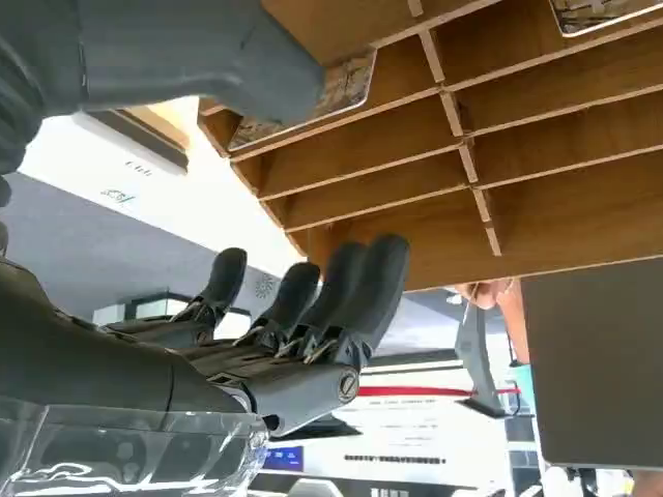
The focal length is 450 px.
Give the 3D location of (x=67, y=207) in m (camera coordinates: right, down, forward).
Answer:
(-1.249, -0.194, 2.066)

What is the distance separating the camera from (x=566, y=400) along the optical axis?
292mm

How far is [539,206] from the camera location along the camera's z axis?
0.239 meters

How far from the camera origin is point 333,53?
6.69 inches

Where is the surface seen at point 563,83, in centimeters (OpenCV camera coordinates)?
(8.9, -6.4, 17.6)

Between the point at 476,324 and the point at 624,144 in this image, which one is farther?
the point at 476,324

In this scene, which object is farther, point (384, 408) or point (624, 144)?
point (384, 408)

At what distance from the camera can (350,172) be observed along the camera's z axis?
208 mm

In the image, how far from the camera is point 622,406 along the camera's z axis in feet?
0.908

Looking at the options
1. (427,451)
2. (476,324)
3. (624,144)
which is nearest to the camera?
(624,144)

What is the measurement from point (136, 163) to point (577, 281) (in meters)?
0.336

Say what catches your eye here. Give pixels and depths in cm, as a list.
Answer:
- card (345, 78): 15.9 cm

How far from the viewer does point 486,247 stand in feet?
0.799

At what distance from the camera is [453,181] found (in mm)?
209

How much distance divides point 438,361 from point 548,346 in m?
7.316

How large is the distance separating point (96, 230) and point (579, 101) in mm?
2545

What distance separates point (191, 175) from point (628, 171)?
1.068 ft

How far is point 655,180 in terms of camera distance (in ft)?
0.721
